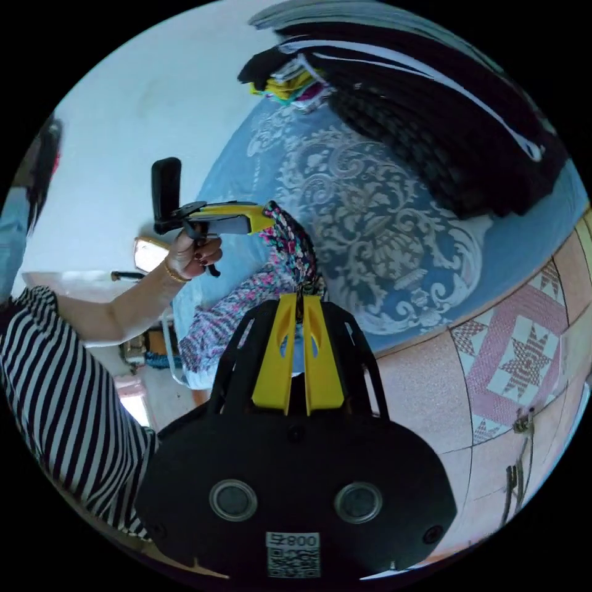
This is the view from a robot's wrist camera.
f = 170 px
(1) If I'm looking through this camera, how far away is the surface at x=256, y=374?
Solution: It's roughly 6.8 centimeters from the lens.
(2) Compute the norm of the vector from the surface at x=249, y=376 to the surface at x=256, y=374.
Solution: approx 0.3 centimeters
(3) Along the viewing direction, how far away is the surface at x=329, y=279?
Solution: It's about 20.4 centimeters away.
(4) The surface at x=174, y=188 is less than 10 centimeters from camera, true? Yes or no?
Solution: No
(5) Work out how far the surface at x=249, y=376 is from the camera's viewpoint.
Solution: I'd say 6.7 centimeters.
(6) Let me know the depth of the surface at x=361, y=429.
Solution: 4.4 centimeters, roughly.
